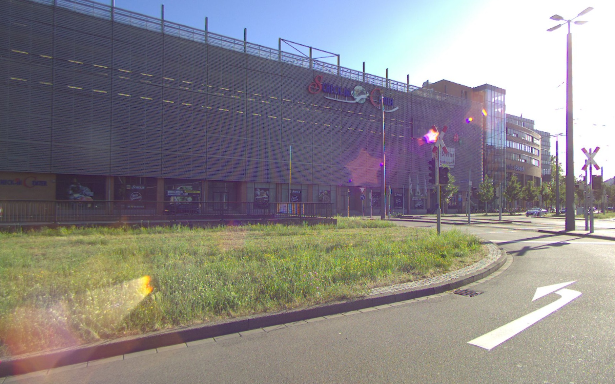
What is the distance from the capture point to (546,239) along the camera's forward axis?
1351cm

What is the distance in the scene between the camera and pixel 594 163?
17629 millimetres

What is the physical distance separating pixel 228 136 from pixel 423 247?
1581 inches

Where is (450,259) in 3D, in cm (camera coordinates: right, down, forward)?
(353, 161, 815)

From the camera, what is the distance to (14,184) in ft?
115

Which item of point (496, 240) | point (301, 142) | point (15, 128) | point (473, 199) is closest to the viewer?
point (496, 240)

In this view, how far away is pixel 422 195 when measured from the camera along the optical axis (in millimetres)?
61555

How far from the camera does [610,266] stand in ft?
25.6

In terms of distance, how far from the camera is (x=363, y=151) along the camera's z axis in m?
57.4

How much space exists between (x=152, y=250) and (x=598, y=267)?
11189 mm

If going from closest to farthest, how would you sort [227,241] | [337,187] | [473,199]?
1. [227,241]
2. [337,187]
3. [473,199]

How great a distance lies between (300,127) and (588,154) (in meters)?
38.0

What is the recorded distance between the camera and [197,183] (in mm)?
44187

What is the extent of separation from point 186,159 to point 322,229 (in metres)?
31.0

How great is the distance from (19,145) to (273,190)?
94.5ft

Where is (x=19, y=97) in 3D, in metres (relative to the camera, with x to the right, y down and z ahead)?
(-29.53, -9.35, 35.10)

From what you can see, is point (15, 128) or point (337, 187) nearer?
point (15, 128)

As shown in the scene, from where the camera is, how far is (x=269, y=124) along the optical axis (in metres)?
49.1

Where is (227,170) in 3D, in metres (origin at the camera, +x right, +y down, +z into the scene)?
(-10.85, -2.78, 45.56)

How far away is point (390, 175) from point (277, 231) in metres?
47.6

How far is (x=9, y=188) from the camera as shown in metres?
35.0

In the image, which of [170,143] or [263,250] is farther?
[170,143]

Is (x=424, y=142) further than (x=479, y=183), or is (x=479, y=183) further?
(x=424, y=142)
